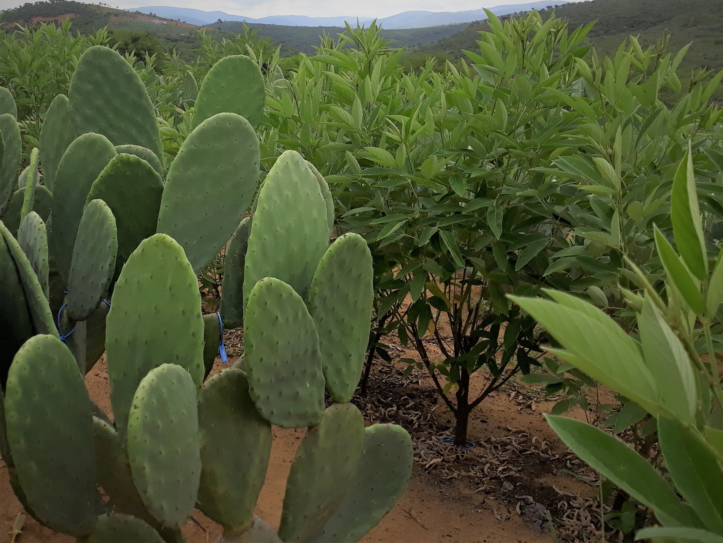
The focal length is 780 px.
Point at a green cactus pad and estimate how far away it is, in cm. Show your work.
Position in the image: (152, 321)
Edges: (124, 434), (170, 238)
Apparent size = √((170 − 124)² + (434 − 238)²) = 201 px
Actual size ≈ 32.0 cm
Depth = focal length × actual size ÷ apparent size = 780 × 32.0 ÷ 201 = 124.2 cm
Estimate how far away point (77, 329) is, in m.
1.527
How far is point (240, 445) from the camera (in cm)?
135.1
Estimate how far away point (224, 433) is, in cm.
133.6
